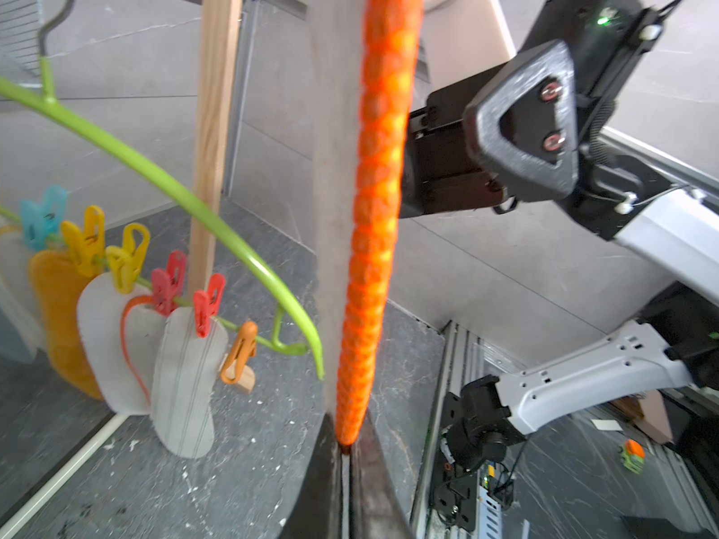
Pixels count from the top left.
- Please tell me the depth of the spot at (247, 79) as seen from the camera. Measure in centimetres. Leave out the unit.
= 70.7
- Please tell me the depth of the spot at (81, 20) as seen from the camera. Measure in centimetres. Leave out the unit.
= 41.0
- Please tell me the depth of the spot at (139, 115) as seen from the camera. Measure in centimetres. Leave out the unit.
= 55.1
- Please tell me the depth of the spot at (214, 118) as seen from the camera. Measure in centimetres. Leave out the unit.
= 27.1
- Please tell me the depth of the spot at (158, 71) as seen from the camera. Measure in centimetres. Leave out the unit.
= 54.5
- Please tell me the depth of the spot at (556, 103) as seen from the camera. Measure in centimetres. Leave out the unit.
= 13.0
